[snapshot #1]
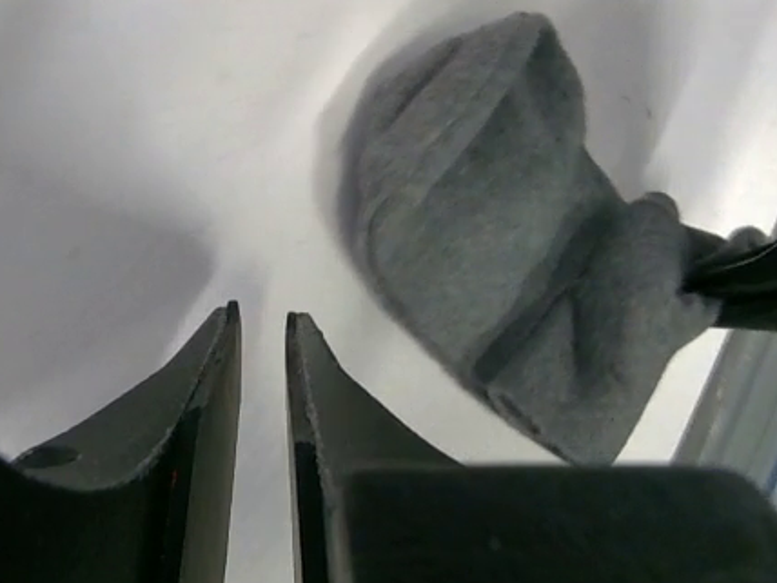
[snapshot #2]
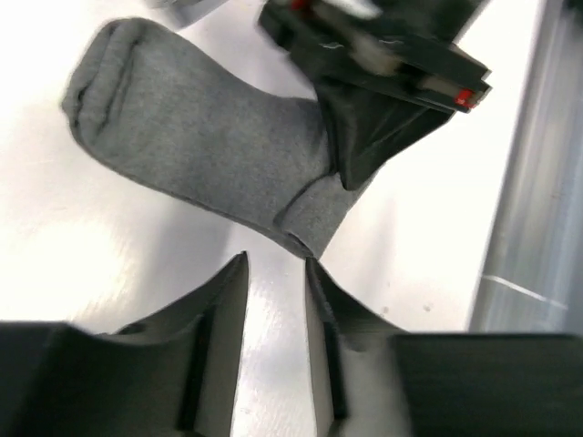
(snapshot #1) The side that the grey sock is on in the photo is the right.
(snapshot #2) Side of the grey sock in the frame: left.
